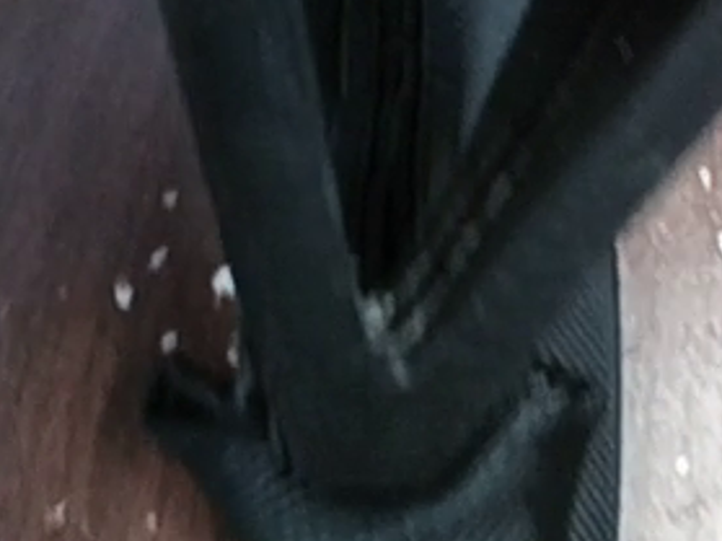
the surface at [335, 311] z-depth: 7.3 cm
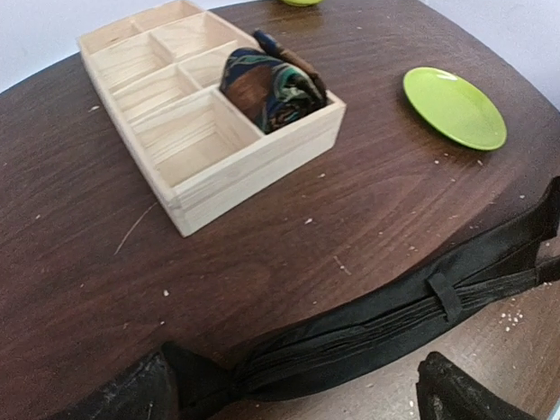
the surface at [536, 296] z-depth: 21.5 cm
